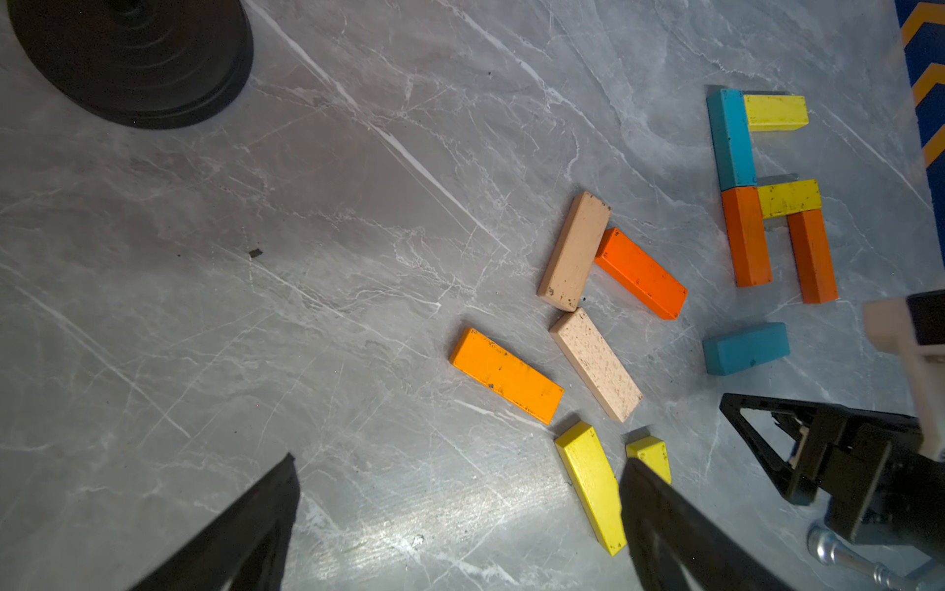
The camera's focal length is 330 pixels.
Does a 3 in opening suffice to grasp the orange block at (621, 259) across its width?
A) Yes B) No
A) Yes
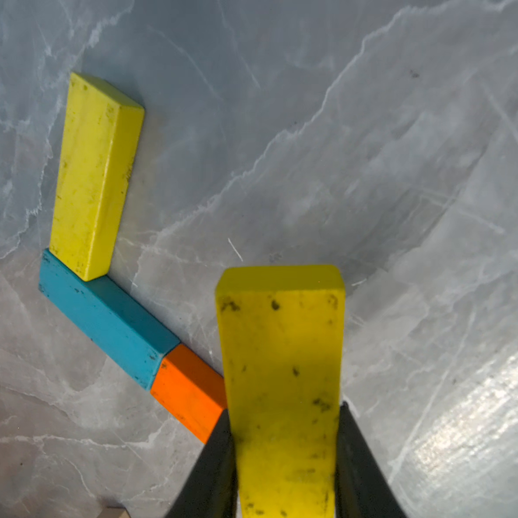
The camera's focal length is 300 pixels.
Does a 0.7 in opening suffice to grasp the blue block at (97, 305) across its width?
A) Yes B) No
B) No
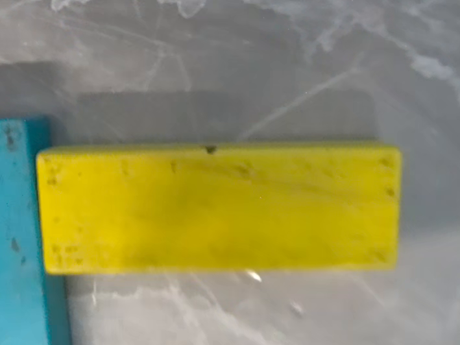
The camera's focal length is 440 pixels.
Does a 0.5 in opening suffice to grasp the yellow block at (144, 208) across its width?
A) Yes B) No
B) No
